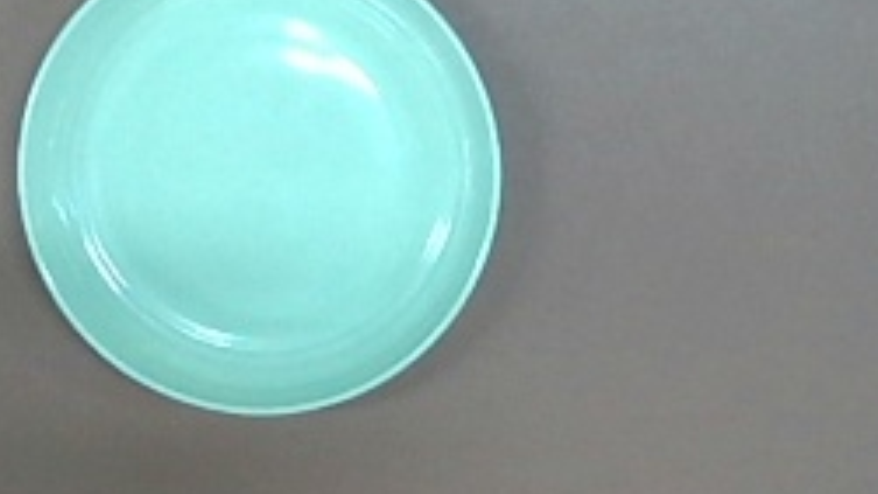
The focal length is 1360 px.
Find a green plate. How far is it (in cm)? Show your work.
Position in the image: (260, 124)
Edge pixels: (19, 173), (498, 173)
Size in the image = 498 - 19 = 479 px
Physical size ≈ 19.7 cm
Distance from the camera = focal length · physical size / size in the image = 1360 · 19.7 / 479 = 55.9 cm
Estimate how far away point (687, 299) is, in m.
0.59
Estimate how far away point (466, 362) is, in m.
0.59
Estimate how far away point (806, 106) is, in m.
0.57
